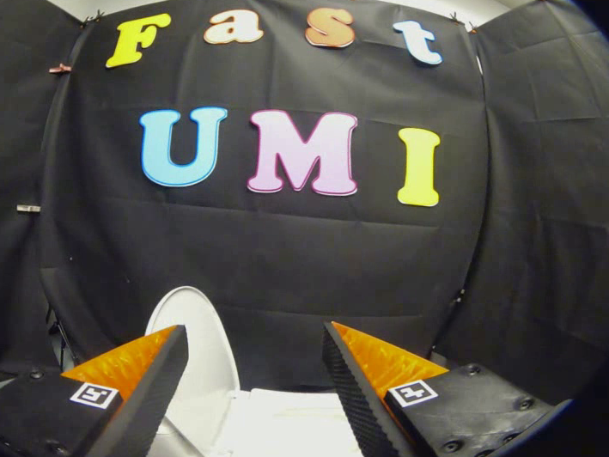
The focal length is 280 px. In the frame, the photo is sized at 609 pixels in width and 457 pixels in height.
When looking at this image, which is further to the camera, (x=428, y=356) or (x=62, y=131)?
(x=428, y=356)

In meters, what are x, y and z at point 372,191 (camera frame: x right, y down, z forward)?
(0.238, -0.140, 0.932)

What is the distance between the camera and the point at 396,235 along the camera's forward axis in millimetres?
959

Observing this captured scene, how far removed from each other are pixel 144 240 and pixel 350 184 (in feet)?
2.61

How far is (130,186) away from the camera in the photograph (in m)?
0.89

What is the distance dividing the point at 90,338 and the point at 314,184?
1.36 m

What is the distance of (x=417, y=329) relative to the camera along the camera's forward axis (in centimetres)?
103.9

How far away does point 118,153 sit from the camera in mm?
868

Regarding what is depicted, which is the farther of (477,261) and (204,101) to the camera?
(477,261)

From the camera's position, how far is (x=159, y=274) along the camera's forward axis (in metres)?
0.96

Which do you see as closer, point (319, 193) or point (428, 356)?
point (319, 193)

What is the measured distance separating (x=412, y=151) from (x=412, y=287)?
0.58 meters

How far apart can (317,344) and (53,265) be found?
124.0cm

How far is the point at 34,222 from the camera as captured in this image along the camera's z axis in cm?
76.5

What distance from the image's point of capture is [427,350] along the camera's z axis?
1073mm

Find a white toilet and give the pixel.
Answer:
[269,441]

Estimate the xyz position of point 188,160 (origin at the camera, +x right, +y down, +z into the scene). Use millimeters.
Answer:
(-409, -277, 895)

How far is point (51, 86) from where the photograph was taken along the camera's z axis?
673mm
